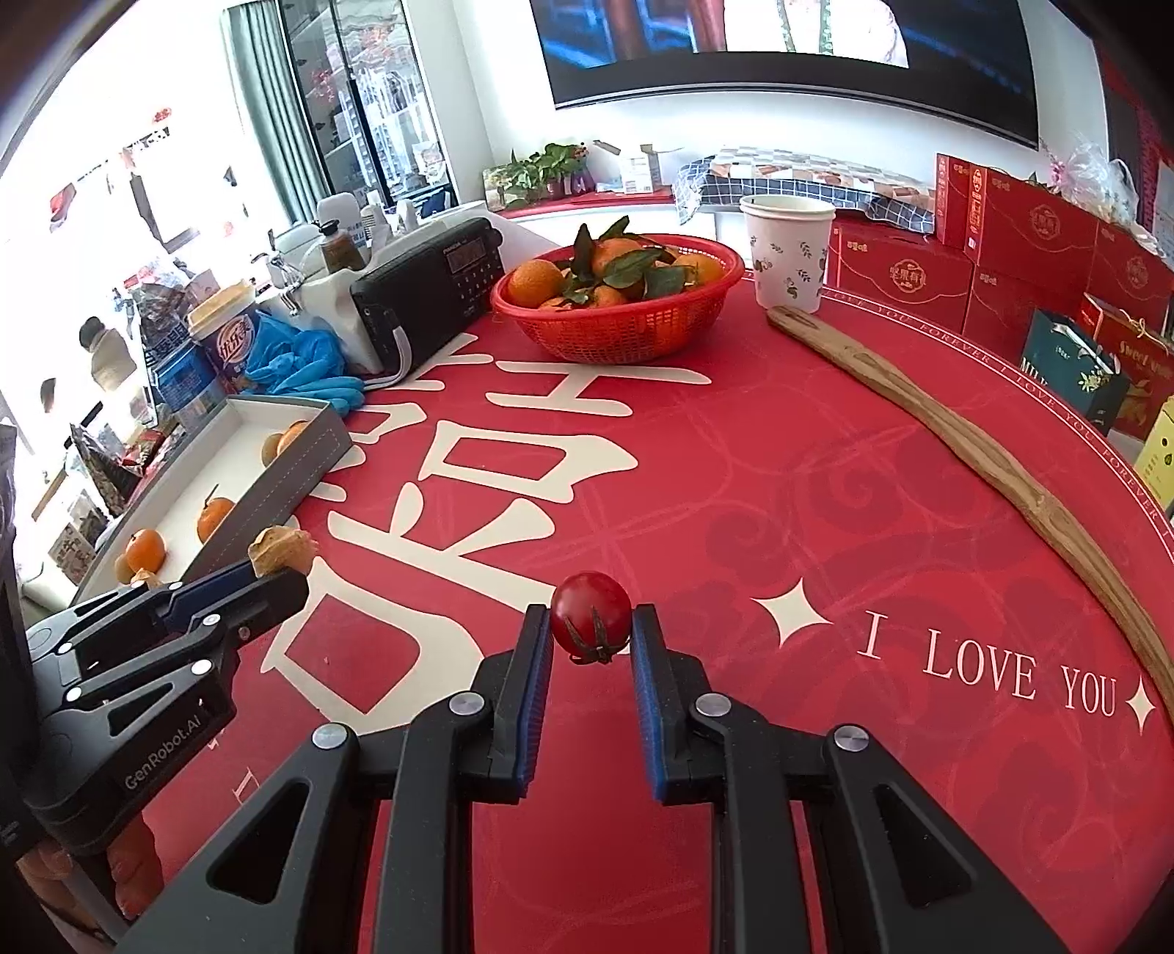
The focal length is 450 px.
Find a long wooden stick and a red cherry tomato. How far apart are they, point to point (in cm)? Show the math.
Long wooden stick: pixel (975, 454), depth: about 16.5 cm
Red cherry tomato: pixel (590, 613), depth: about 11.3 cm
Gap across the image: about 19.9 cm
Depth gap = 16.5 - 11.3 = 5.2 cm
Total distance = sqrt(gap across the image^2 + depth gap^2) = sqrt(19.9^2 + 5.2^2) = 20.6 cm
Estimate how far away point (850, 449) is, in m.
0.194
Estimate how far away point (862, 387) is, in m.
0.226
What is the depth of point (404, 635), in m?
0.169
